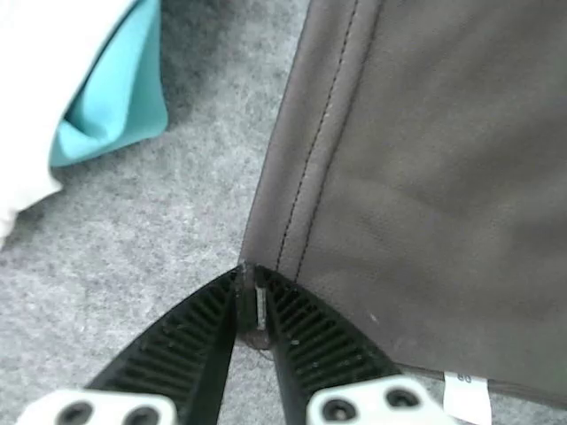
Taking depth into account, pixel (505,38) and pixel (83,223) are 13.9 centimeters apart.
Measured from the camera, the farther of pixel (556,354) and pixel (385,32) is pixel (556,354).
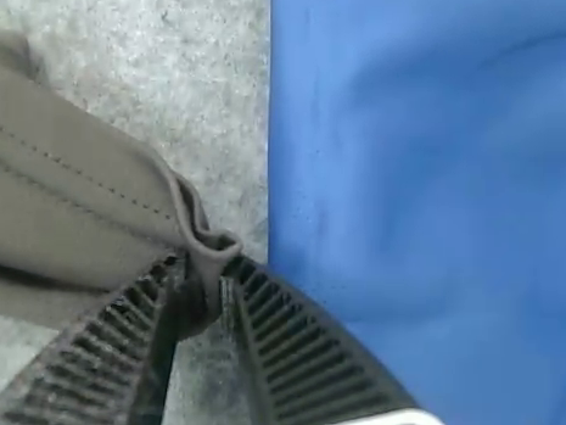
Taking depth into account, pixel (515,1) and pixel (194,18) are 8.2 centimeters apart.
